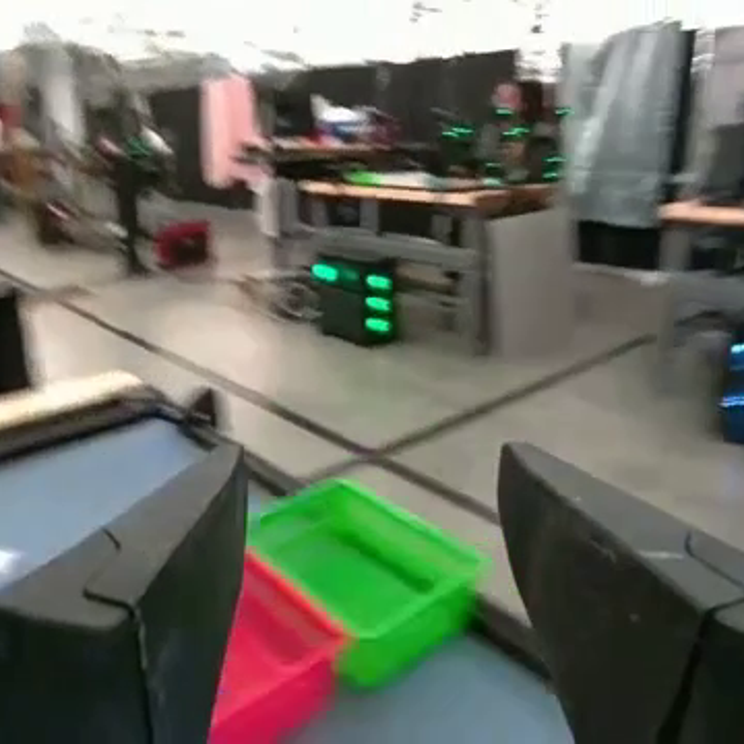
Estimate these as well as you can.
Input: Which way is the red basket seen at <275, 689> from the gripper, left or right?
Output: left
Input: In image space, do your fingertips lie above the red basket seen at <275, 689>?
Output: yes
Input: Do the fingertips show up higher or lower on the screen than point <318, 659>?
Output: higher
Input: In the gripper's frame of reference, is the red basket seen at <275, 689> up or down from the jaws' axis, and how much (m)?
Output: 0.223m down
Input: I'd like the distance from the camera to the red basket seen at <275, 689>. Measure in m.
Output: 0.351m
